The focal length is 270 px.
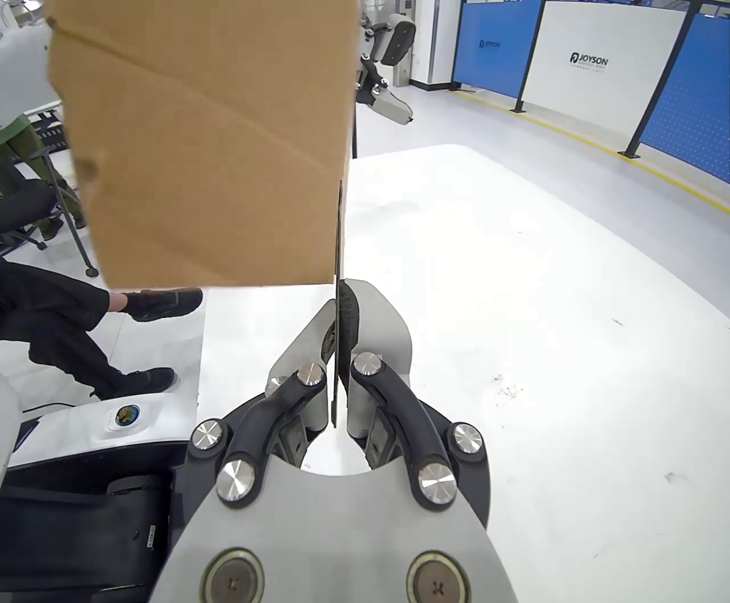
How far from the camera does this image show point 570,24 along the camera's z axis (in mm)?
2205

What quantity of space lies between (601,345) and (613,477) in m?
0.131

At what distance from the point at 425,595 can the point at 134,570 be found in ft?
1.982

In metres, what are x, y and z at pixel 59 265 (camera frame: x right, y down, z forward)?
(-1.591, -0.169, 1.500)

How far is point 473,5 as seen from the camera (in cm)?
289.0

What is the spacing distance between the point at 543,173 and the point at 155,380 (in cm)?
274.0

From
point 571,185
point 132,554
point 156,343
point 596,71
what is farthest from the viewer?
point 596,71

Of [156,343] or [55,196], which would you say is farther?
[55,196]

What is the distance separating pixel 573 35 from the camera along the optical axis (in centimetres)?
222.0

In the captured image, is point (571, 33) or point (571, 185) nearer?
point (571, 185)

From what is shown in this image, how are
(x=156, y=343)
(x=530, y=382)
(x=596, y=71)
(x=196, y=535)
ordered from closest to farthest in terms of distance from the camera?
(x=196, y=535) < (x=530, y=382) < (x=156, y=343) < (x=596, y=71)

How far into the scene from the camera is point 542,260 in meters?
0.359

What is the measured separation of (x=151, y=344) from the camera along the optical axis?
3.707 ft

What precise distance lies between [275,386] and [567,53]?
3.984 meters

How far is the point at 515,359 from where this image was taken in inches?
10.42

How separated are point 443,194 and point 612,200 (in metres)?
2.103

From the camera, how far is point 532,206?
0.447 m

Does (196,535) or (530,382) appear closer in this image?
(196,535)

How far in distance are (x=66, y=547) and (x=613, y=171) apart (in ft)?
11.052

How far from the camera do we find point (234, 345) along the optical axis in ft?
1.003

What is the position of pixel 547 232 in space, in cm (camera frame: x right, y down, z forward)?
(31.3, -9.6, 39.8)

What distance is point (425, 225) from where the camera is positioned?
434mm

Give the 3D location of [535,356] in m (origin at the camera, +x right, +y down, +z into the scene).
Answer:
(0.194, 0.062, 0.264)
